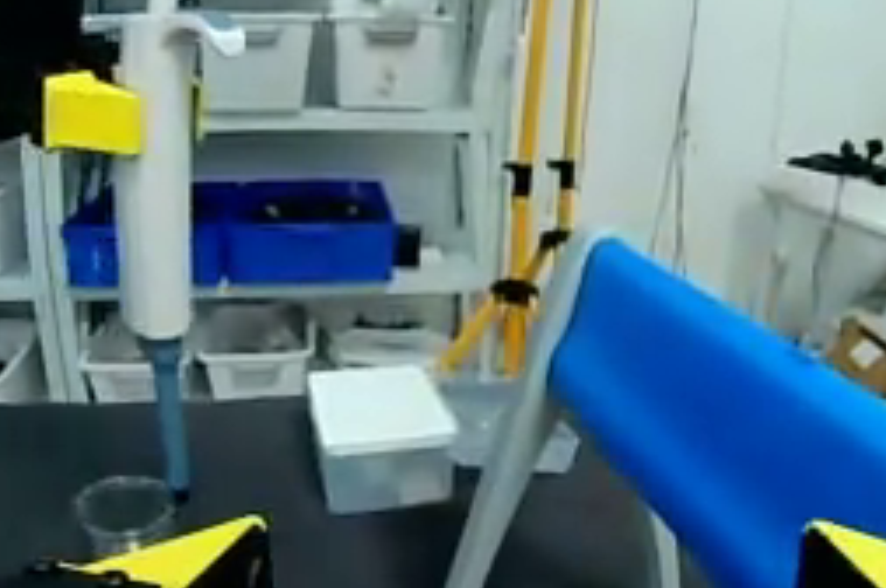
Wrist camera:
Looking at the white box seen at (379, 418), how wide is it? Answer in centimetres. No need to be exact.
Just about 11 cm.

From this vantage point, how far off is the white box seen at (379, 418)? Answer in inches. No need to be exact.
Close to 22 in.

